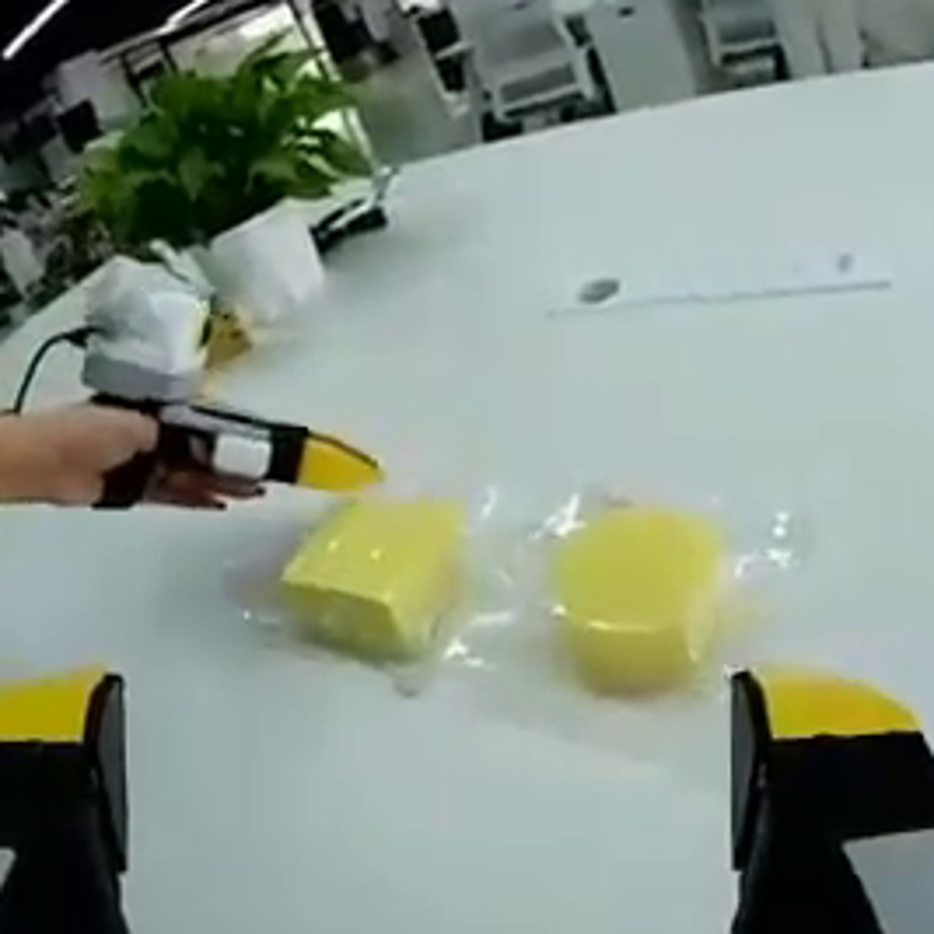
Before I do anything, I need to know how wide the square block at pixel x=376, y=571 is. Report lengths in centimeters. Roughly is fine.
Somewhere near 10 cm.
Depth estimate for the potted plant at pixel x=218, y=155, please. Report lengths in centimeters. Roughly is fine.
Roughly 82 cm.
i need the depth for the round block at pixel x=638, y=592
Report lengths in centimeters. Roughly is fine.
I'd estimate 29 cm.
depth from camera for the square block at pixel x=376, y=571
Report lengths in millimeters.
Estimated at 374 mm.
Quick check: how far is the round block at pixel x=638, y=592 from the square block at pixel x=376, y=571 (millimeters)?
approx 141 mm
